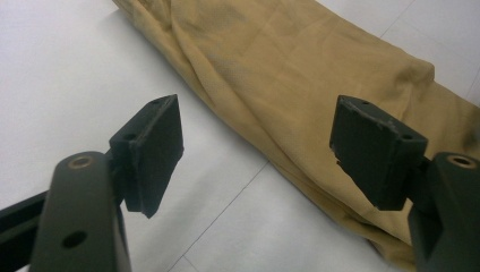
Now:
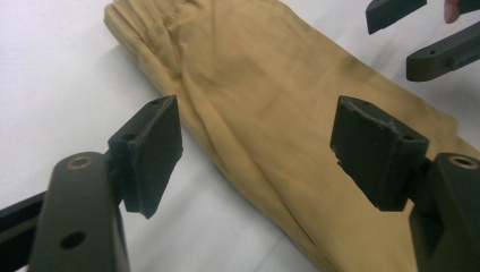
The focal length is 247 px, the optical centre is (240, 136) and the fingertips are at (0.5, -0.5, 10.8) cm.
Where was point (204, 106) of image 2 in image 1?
[191, 48]
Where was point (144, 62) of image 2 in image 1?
[138, 17]
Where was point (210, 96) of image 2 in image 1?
[196, 40]
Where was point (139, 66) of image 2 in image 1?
[134, 22]
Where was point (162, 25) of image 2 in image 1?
out of view
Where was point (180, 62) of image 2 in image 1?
[169, 13]
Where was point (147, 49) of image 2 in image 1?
[140, 4]
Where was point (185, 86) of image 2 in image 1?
[174, 34]
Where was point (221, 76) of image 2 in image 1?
[205, 23]
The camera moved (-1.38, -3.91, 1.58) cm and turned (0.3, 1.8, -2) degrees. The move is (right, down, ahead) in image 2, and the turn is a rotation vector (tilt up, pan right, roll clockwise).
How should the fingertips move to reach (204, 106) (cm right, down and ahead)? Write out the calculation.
Match in image 1: (191, 48)
Lens distortion: small
Corrected for the turn = (191, 48) rotated by (-0.3, -1.8, 2) degrees = (186, 47)
Disparity in y = 47 - 106 = -59 px
Pixels from centre = 47 - 136 = -89 px
Depth = (focal length · move down - pixels from centre · move ahead) / disparity = (247 · (-3.91) - (-89) · 1.58) / (-59) = (-965.77 - (-140.62)) / (-59) = -825.15 / (-59) = 14.0 cm
Right of the camera = (x - centre x) · depth / focal length = (204 - 240) · 14.0 / 247 = -2.0 cm
Down from the camera = (y - centre y) · depth / focal length = (106 - 136) · 14.0 / 247 = -1.7 cm
From the fingertips = (right, down, depth) - fingertips = (-2.0, -1.7, 14.0) - (0.5, -0.5, 10.8) = (-2.5, -1.2, 3.2) cm
Would closing now pinch that exact spot? no
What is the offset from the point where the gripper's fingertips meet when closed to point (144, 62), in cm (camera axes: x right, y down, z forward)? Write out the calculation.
Match in image 1: (138, 17)
Lens distortion: small
Corrected for the turn = (138, 17) rotated by (-0.3, -1.8, 2) degrees = (133, 13)
Disparity in y = 13 - 62 = -49 px
Pixels from centre = 13 - 136 = -123 px
Depth = (focal length · move down - pixels from centre · move ahead) / disparity = (247 · (-3.91) - (-123) · 1.58) / (-49) = (-965.77 - (-194.34)) / (-49) = -771.43 / (-49) = 15.7 cm
Right of the camera = (x - centre x) · depth / focal length = (144 - 240) · 15.7 / 247 = -6.1 cm
Down from the camera = (y - centre y) · depth / focal length = (62 - 136) · 15.7 / 247 = -4.7 cm
From the fingertips = (right, down, depth) - fingertips = (-6.1, -4.7, 15.7) - (0.5, -0.5, 10.8) = (-6.6, -4.2, 4.9) cm
Would closing now pinch that exact spot? no
